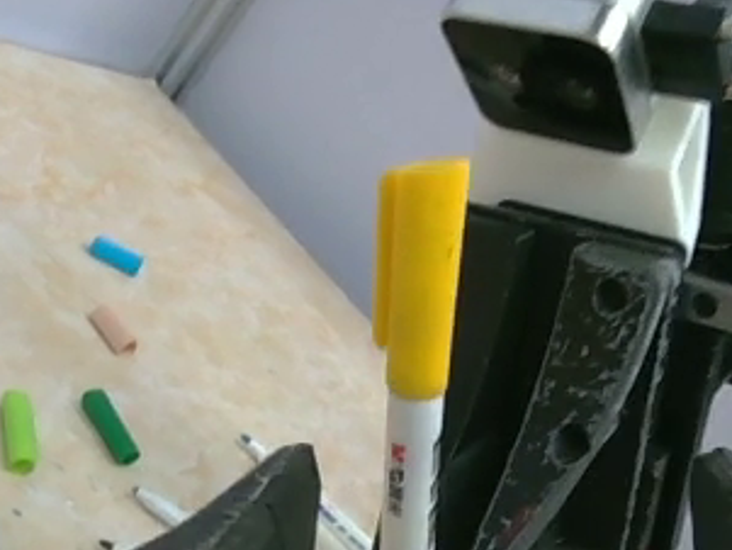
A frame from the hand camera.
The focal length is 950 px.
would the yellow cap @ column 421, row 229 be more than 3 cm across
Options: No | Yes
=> No
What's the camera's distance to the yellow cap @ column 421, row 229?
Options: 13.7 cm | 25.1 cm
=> 13.7 cm
